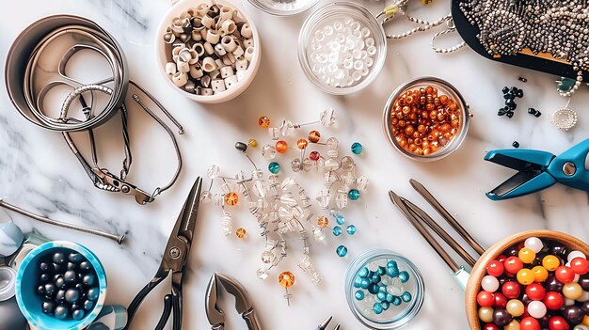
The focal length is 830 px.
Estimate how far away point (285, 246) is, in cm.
50.4
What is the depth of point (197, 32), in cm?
48.2
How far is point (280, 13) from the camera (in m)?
0.49
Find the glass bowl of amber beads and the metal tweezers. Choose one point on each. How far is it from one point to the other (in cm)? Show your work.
Glass bowl of amber beads: at (426, 118), depth ≈ 49.5 cm
Metal tweezers: at (443, 234), depth ≈ 49.7 cm
Difference across the image ≈ 7.0 cm
Depth difference = 49.7 − 49.5 = 0.2 cm
Total distance = √(difference across the image² + depth difference²) = √(7.0² + 0.2²) = 7.0 cm
